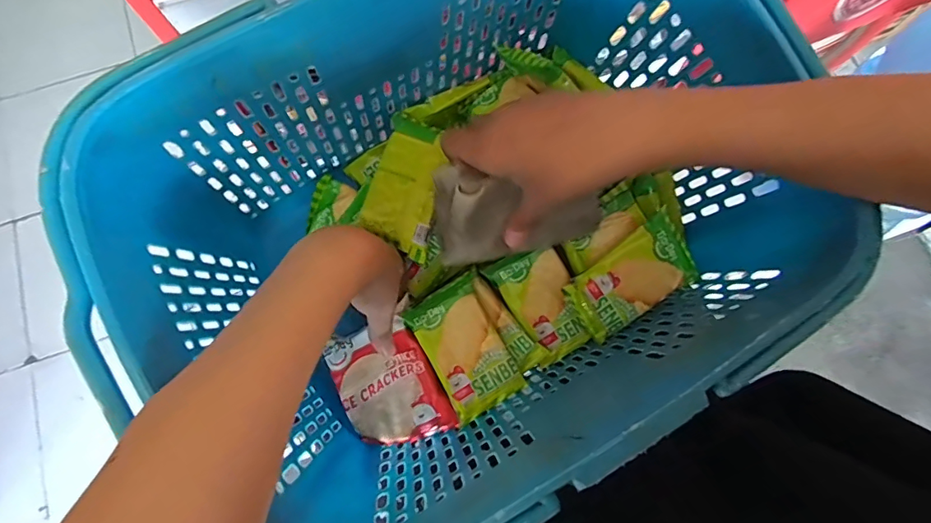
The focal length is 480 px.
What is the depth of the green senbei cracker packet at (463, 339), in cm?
35.9
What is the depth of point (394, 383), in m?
0.36
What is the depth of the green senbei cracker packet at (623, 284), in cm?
36.2
